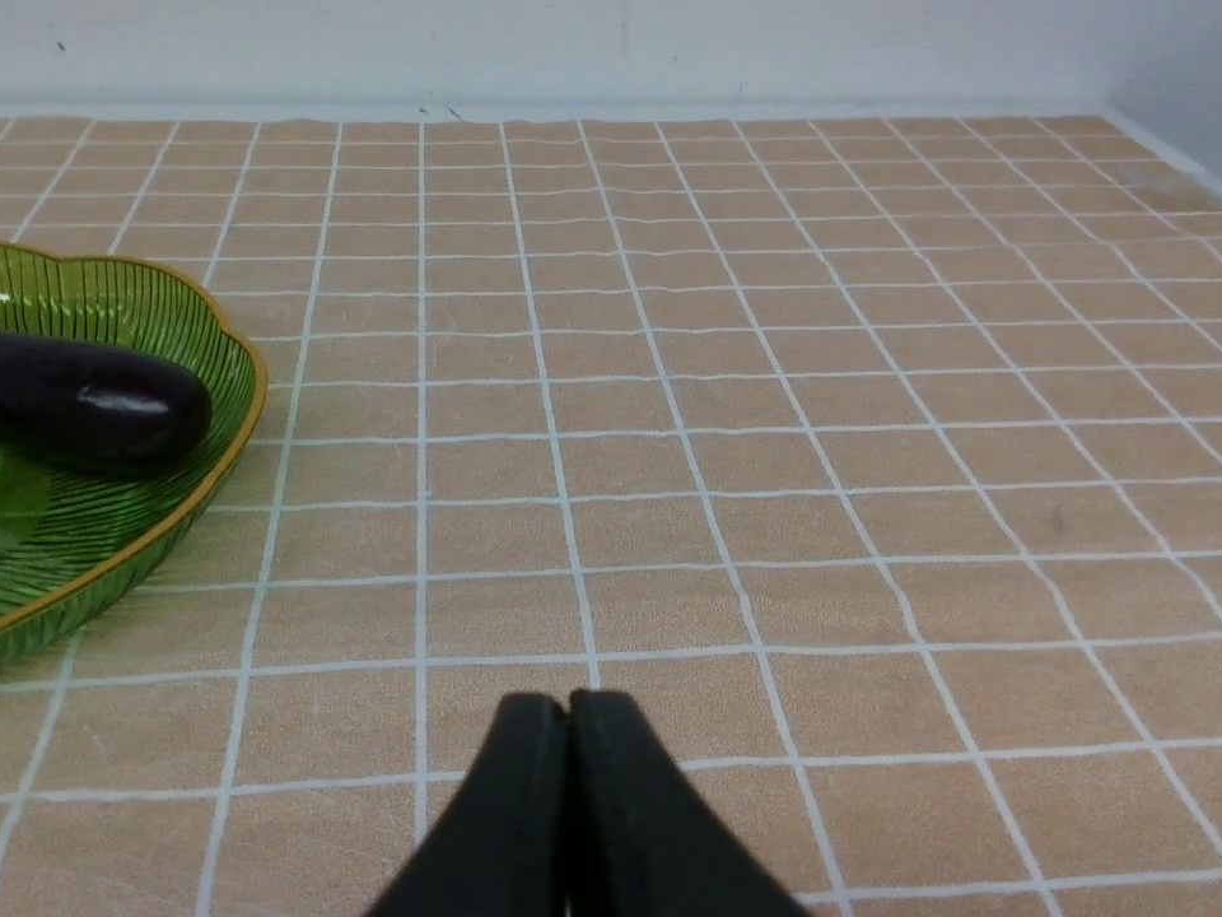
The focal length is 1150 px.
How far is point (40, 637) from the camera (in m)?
0.294
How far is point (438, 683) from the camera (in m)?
0.314
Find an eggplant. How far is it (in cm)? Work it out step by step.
Pixel: (93, 405)
Opposite edges: (21, 450), (39, 335)
Size in the image = sqrt((39 - 21)^2 + (450 - 335)^2) = 116 px
True size ≈ 3.8 cm
Depth = focal length * true size / size in the image = 1150 * 3.8 / 116 = 37.7 cm
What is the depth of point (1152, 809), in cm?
28.6
